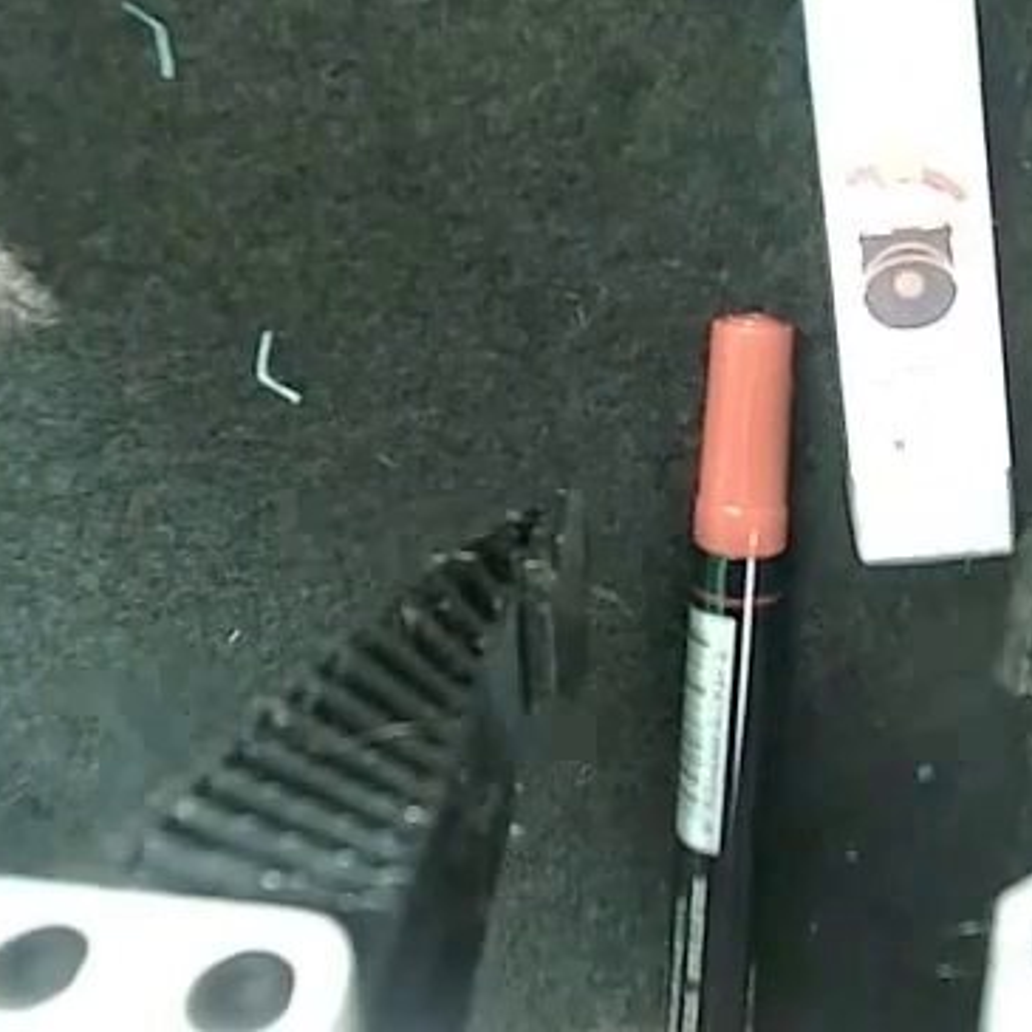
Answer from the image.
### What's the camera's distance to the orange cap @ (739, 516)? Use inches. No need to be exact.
Depth: 6 inches.

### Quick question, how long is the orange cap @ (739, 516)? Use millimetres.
Estimated 28 millimetres.

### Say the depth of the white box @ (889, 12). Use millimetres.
145 millimetres, roughly.

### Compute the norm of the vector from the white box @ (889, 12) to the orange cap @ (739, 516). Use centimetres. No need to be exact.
6 centimetres

